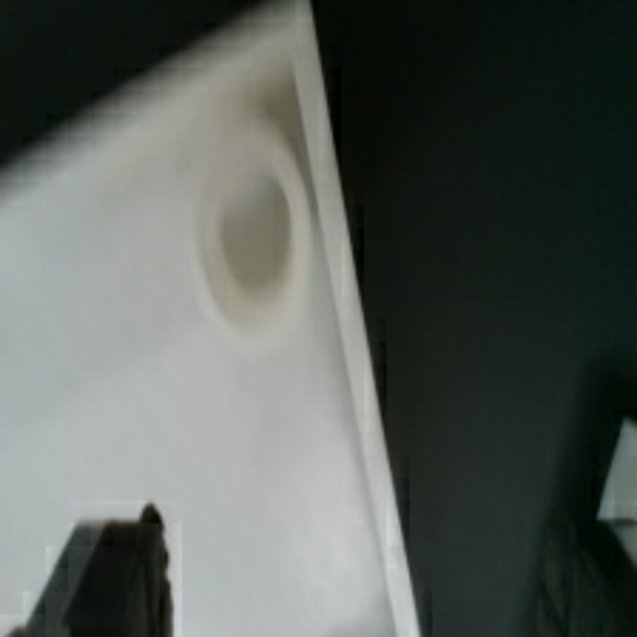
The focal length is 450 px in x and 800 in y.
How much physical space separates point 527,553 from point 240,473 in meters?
0.109

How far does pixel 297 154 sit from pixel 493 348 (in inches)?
3.11

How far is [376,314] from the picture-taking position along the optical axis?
15.5cm

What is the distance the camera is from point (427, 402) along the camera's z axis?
160 mm

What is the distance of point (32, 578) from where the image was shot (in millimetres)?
159

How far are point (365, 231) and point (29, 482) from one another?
0.410 ft

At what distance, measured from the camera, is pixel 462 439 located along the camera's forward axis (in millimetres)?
163

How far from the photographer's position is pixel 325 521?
0.163 meters

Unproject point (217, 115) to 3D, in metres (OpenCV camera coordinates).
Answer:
(-0.034, -0.036, 0.143)

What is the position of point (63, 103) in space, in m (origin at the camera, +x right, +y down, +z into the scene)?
(-0.081, -0.037, 0.140)

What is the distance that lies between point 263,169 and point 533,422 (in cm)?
10.9

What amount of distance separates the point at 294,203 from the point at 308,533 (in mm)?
67

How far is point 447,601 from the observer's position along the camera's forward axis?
17.0 centimetres

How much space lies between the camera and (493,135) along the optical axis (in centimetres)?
15.0

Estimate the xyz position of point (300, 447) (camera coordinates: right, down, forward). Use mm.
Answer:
(-8, 27, 159)

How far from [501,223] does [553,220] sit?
0.018 meters

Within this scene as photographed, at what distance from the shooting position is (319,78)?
0.144 m

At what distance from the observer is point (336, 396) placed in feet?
0.517
